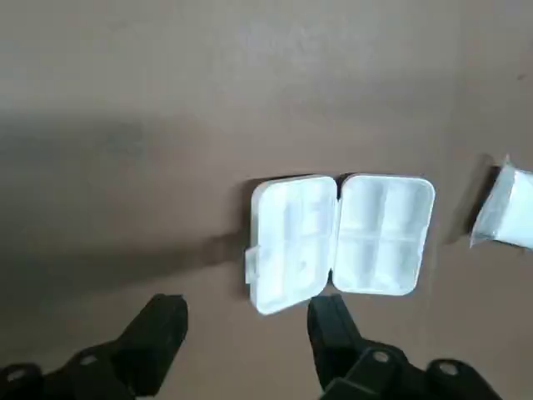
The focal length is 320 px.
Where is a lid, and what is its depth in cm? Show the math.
Location: (367, 237)
Endpoints: (247, 250), (427, 225)
Span in pixels = sqrt((427 - 247)^2 + (250 - 225)^2) = 182 px
True span: about 15.4 cm
Depth = focal length * true span / span in pixels = 320 * 15.4 / 182 = 27.1 cm
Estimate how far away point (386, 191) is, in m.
0.269
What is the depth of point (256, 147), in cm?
24.9
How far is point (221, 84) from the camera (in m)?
0.229
